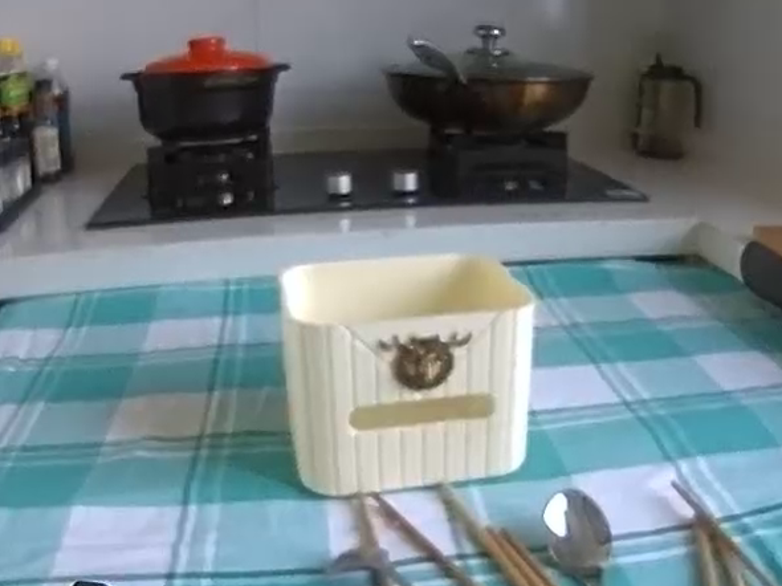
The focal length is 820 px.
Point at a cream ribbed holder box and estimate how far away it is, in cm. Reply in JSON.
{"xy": [407, 355], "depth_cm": 51.0}
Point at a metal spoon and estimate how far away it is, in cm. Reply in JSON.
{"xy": [355, 558], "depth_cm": 46.7}
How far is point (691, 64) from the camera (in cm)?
142.2
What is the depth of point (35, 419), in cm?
61.7
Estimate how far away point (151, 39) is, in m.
1.285
